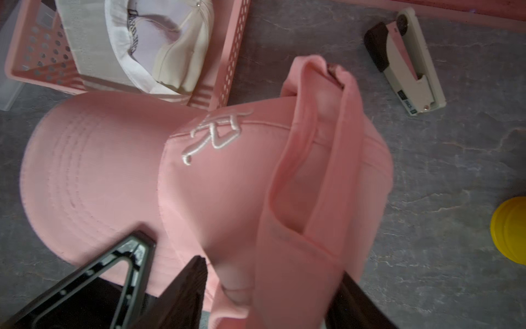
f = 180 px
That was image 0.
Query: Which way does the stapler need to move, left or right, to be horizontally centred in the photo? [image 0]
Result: left
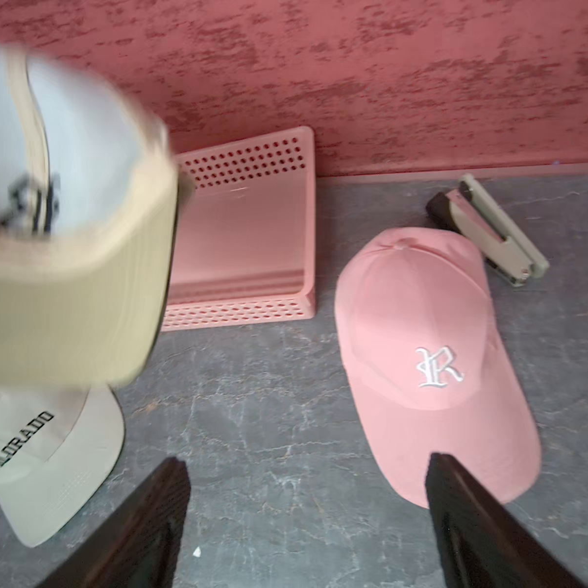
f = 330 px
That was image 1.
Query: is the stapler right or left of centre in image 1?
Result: right
